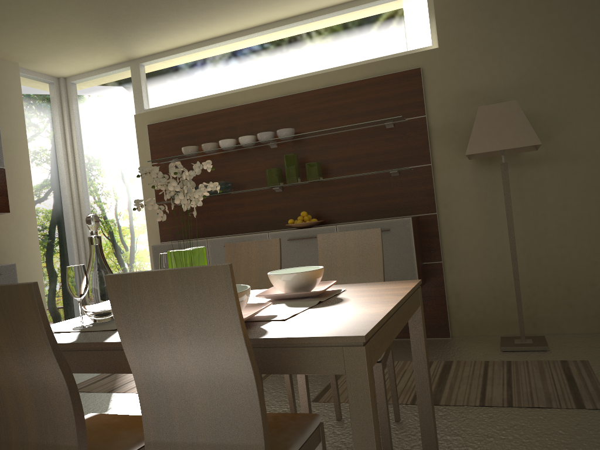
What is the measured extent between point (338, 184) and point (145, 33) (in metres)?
2.29

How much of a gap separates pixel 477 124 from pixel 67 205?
4387 mm

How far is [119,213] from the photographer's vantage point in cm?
567

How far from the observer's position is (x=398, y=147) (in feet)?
14.4

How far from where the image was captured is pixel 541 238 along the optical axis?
406cm

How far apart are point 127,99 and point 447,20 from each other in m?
3.34

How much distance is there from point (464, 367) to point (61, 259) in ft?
14.1

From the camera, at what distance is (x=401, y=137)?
4374 millimetres

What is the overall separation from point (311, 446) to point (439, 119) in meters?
3.31

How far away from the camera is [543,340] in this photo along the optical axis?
382 centimetres

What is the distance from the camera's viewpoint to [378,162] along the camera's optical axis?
175 inches

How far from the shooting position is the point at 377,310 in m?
1.64

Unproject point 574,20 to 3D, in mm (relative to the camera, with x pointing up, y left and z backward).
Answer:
(1540, -2064, -3908)

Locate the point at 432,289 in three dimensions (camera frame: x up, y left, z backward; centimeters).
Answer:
(-54, -111, -434)

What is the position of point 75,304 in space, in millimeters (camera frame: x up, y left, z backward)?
(-875, 2475, -5724)

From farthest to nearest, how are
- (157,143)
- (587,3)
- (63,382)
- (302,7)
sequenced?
(157,143)
(302,7)
(587,3)
(63,382)

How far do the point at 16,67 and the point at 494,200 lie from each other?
4.71m

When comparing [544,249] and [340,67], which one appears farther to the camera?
[340,67]

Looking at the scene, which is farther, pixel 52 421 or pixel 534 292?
pixel 534 292

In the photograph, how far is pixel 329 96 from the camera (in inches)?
181

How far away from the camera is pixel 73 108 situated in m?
5.82

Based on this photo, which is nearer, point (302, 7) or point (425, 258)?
point (425, 258)

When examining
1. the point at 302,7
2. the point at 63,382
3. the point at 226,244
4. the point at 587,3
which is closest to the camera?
the point at 63,382
